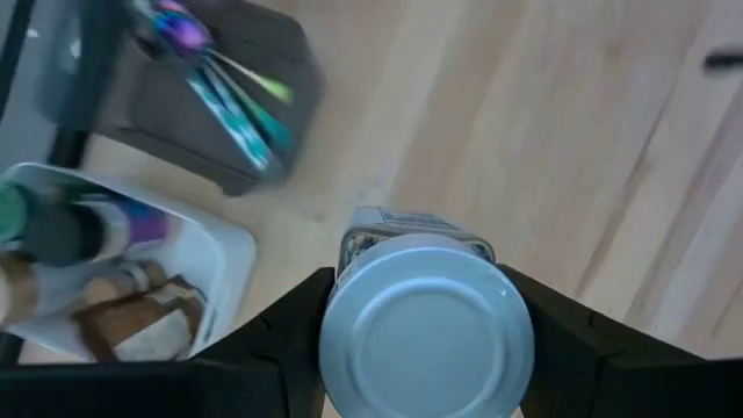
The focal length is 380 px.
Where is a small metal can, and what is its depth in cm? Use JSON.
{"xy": [424, 331], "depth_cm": 7.4}
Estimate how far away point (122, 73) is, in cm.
35.7
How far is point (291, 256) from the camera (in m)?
0.361
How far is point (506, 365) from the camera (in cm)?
7.6
